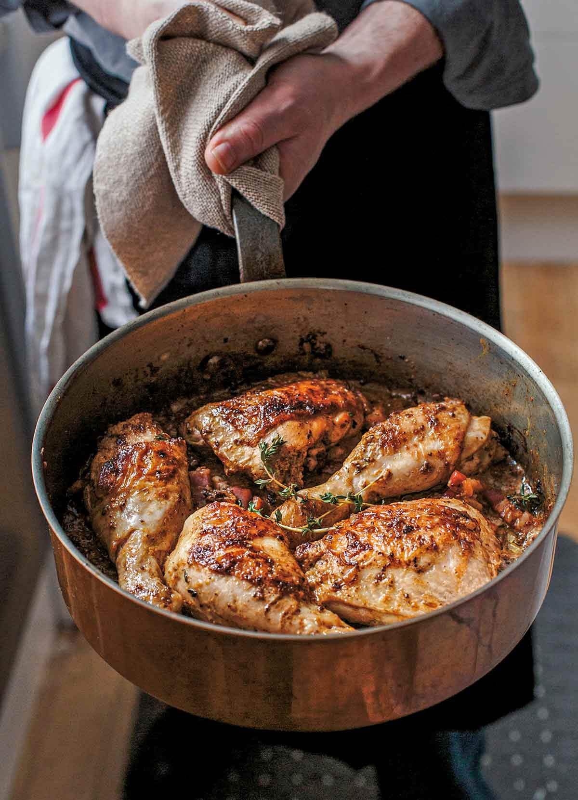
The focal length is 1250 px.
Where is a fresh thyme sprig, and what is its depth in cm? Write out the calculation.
Position in the image: (293, 491)
Opposite edges: (260, 460), (358, 512)
Size in the image = √((358 − 260)² + (512 − 460)²) = 111 px
True size ≈ 5.4 cm
Distance = focal length × true size ÷ size in the image = 1250 × 5.4 ÷ 111 = 60.8 cm
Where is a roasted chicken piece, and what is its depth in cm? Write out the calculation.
Position in the image: (397, 460)
Opposite edges: (282, 520), (488, 418)
Size in the image = √((488 − 282)² + (520 − 418)²) = 230 px
True size ≈ 11.6 cm
Distance = focal length × true size ÷ size in the image = 1250 × 11.6 ÷ 230 = 63.0 cm
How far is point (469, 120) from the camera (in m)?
0.871
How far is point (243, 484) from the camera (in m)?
0.633
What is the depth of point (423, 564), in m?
0.568
